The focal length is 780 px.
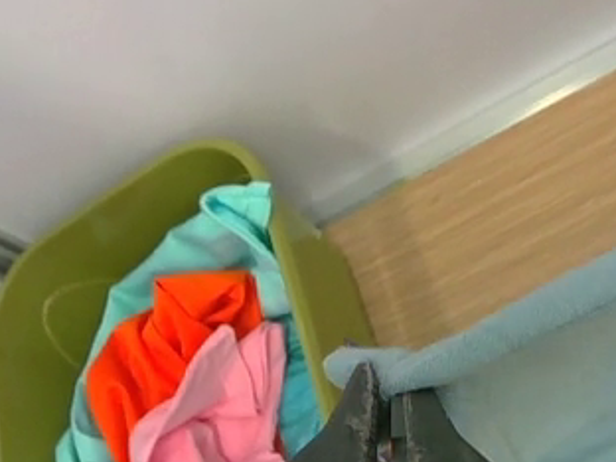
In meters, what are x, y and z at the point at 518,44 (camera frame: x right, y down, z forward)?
(0.176, -0.156, 0.641)

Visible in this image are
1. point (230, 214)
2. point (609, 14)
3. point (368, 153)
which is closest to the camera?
point (230, 214)

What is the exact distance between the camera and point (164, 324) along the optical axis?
597 millimetres

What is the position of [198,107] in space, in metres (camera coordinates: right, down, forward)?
(-0.082, -0.094, 0.619)

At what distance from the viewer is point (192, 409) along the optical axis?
1.802ft

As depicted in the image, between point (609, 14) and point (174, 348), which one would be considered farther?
point (609, 14)

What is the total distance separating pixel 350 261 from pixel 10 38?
31.6cm

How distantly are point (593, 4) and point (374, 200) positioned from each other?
0.25m

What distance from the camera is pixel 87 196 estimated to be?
67.3 cm

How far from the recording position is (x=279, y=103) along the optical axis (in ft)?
2.08

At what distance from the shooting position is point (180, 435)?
54.3cm

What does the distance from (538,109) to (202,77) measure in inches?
11.19

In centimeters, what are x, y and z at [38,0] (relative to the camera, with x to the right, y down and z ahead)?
(-16.5, -14.2, 51.5)

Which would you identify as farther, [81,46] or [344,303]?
[344,303]

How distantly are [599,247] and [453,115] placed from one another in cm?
18.6

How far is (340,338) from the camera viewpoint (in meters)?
0.55

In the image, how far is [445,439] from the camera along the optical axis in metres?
0.10

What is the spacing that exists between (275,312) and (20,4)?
10.41 inches

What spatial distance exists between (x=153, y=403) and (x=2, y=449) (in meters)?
0.12

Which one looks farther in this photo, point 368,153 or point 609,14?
point 368,153

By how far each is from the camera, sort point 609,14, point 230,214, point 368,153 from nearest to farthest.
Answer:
point 230,214
point 609,14
point 368,153

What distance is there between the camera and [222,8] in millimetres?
552

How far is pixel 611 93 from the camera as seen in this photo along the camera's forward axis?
63.4 centimetres
